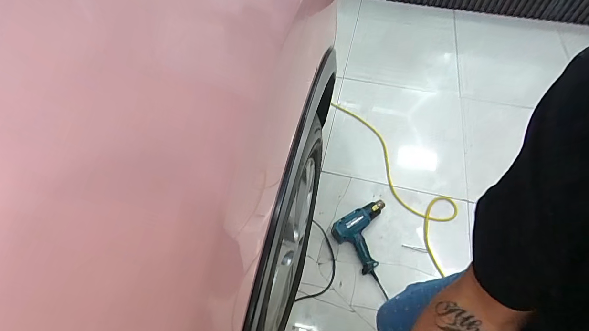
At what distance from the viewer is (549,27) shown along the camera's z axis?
6.278 feet

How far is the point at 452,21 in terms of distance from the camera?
1.93 meters

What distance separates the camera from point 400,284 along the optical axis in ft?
3.57

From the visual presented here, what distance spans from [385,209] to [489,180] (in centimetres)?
132.7

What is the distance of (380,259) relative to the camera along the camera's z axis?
1.12m

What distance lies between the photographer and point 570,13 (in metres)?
1.87

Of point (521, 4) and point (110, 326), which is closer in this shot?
point (110, 326)

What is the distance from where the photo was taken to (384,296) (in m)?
1.04

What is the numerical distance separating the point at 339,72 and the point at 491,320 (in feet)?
5.18

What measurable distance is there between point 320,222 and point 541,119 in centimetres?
101.0

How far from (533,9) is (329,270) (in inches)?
83.71

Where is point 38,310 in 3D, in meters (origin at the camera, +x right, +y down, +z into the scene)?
(-0.478, 0.271, 0.559)

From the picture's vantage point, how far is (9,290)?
1.773 ft

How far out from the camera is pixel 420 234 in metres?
1.16

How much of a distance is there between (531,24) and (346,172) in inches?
67.81

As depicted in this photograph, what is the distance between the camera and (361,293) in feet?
3.46

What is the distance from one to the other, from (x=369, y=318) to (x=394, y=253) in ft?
0.82

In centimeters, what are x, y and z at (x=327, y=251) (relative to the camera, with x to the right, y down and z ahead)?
(12.5, 33.0, 114.5)

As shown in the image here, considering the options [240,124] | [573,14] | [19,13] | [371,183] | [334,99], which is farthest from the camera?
[573,14]

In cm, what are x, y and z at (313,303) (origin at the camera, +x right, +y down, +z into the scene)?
(6.6, 48.2, 104.2)

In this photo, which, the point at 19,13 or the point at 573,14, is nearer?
the point at 19,13

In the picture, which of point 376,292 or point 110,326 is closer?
point 110,326

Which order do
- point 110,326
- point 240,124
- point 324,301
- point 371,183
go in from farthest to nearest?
point 240,124 → point 371,183 → point 324,301 → point 110,326
